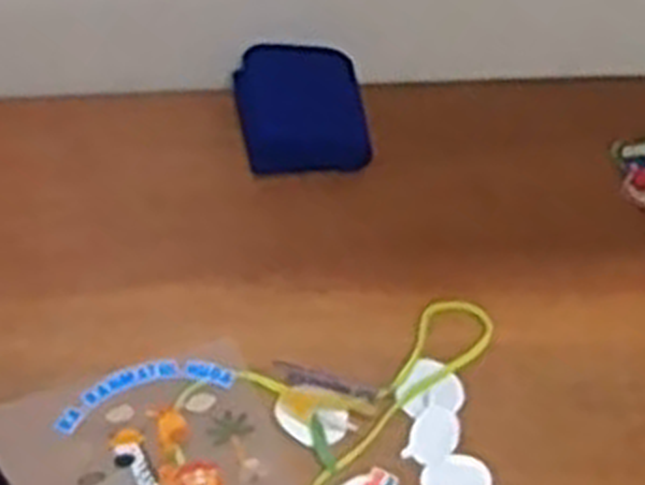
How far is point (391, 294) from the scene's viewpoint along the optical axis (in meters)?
1.015

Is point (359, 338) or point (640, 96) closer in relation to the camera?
point (359, 338)

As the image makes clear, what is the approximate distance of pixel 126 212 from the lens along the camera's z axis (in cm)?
103.3

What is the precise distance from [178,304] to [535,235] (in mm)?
322

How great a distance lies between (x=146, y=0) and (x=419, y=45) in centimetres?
26.3

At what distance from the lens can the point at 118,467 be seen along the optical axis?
34.78 inches

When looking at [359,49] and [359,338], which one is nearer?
[359,338]

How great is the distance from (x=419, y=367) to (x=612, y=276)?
204 millimetres

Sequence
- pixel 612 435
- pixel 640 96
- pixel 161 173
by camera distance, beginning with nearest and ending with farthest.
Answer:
pixel 612 435
pixel 161 173
pixel 640 96

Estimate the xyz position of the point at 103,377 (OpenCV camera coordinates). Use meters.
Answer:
(-0.169, 0.104, 0.928)

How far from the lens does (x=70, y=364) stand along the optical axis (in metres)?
0.933

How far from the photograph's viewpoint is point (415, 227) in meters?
1.062

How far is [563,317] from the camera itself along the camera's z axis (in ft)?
3.365

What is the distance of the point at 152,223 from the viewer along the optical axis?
3.372ft

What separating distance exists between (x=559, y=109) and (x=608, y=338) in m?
0.262

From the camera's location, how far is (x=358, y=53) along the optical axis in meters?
1.141

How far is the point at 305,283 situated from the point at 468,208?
0.561ft

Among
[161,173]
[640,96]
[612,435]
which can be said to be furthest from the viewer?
[640,96]

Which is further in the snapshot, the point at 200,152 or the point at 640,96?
the point at 640,96

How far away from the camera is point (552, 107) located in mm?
1183

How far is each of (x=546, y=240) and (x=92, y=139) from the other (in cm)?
41.1

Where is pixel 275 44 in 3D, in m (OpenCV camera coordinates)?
(-0.043, -0.178, 1.106)

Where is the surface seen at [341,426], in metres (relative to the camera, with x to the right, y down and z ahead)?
(0.014, 0.141, 0.932)
